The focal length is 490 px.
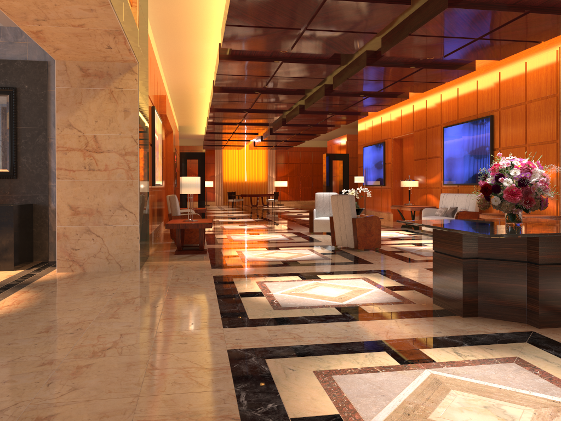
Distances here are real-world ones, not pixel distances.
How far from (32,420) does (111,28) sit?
393 cm

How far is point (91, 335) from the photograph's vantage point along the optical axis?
3578mm

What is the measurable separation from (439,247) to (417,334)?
3.59 feet

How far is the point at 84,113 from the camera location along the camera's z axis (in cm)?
630

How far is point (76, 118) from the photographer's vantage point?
6290mm

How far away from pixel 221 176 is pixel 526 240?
89.9ft

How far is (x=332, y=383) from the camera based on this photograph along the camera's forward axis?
2690mm

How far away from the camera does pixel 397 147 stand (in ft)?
50.6

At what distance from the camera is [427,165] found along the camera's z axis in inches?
513

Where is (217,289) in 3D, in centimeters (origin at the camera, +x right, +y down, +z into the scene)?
(-68, 105, 521)

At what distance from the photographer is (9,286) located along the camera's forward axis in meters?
5.36

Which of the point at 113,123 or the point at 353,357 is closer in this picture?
the point at 353,357

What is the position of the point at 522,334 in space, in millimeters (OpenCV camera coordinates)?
(1784, 1054, 3581)

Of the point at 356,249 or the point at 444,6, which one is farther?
the point at 356,249

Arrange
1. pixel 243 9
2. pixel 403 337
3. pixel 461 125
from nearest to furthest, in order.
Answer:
pixel 403 337
pixel 243 9
pixel 461 125

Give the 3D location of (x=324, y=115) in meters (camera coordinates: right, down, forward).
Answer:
(1.32, -2.30, 14.74)

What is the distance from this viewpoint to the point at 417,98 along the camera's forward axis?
44.8 feet

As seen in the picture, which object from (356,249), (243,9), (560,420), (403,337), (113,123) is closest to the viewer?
(560,420)

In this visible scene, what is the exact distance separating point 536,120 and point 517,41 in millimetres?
2071

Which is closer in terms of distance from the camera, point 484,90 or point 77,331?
point 77,331

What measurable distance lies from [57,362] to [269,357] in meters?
1.32

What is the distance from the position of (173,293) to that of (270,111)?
391 inches

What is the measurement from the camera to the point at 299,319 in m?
3.99
